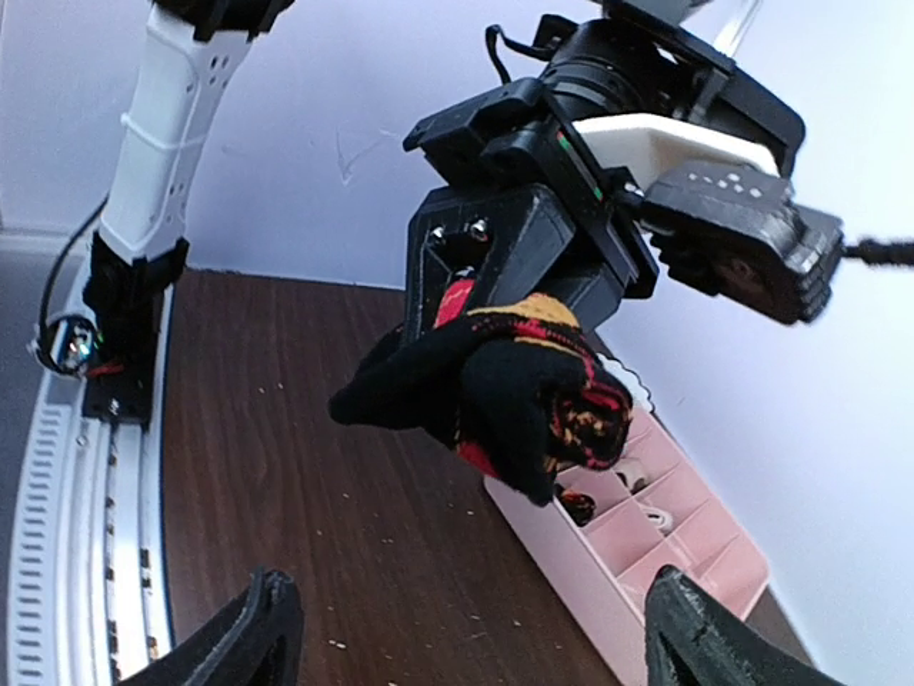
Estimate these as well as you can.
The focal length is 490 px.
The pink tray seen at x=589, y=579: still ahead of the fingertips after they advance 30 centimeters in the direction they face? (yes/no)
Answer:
No.
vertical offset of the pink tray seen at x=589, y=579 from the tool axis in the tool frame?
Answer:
Down 26.1 centimeters.
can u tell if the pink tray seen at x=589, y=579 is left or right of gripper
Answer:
right
